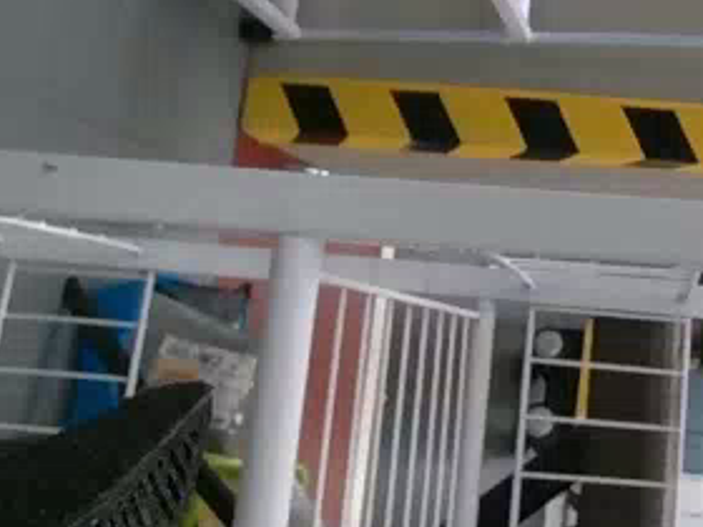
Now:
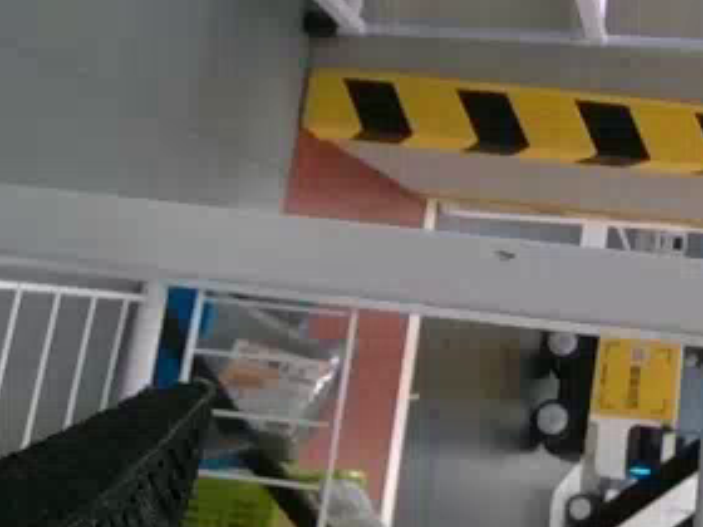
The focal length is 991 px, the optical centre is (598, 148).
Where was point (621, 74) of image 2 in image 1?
[547, 70]
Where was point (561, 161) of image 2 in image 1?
[493, 158]
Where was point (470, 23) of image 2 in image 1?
[404, 27]
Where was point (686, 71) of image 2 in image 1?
[618, 66]
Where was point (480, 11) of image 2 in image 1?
[413, 14]
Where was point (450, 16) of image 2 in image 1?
[383, 20]
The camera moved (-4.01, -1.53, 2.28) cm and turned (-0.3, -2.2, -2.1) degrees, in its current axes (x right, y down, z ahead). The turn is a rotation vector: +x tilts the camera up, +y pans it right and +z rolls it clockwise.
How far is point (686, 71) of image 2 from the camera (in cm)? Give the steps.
Match in image 1: (618, 66)
Lens distortion: small
With the camera's turn undone = (618, 66) rotated by (0.3, 2.2, 2.1) degrees = (659, 62)
Shift in x = 659 - 686 = -27 px
Pixels from centre = 659 - 598 = 61 px
Depth = (focal length × move right - pixels from centre × move ahead) / shift = (991 × (-4.01) - 61 × 2.28) / (-27) = (-3973.91 - 139.08) / (-27) = -4112.99 / (-27) = 152.3 cm
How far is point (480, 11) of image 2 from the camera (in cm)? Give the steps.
Match in image 1: (413, 14)
Lens distortion: small
With the camera's turn undone = (413, 14) rotated by (0.3, 2.2, 2.1) degrees = (457, 4)
Shift in x = 457 - 480 = -23 px
Pixels from centre = 457 - 598 = -141 px
Depth = (focal length × move right - pixels from centre × move ahead) / shift = (991 × (-4.01) - (-141) × 2.28) / (-23) = (-3973.91 - (-321.48)) / (-23) = -3652.43 / (-23) = 158.8 cm
